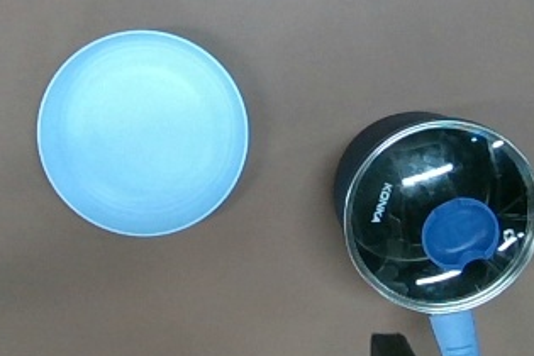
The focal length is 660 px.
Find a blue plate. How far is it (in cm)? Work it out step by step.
Position in the image: (143, 133)
Endpoints: (38, 133), (248, 133)
Span in the image = 248 − 38 = 210 px
Actual span ≈ 19.9 cm
Depth = focal length × actual span ÷ span in the image = 660 × 19.9 ÷ 210 = 62.5 cm
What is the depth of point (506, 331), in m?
0.665
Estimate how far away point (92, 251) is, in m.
0.660
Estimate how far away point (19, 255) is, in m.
0.661
